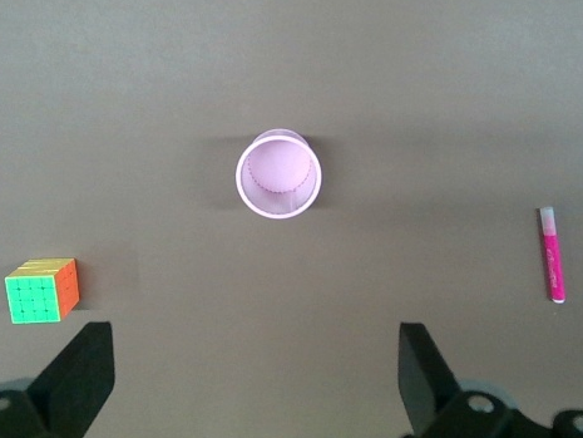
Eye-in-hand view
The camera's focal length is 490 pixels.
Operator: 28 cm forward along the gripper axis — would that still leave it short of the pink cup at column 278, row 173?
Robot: Yep.
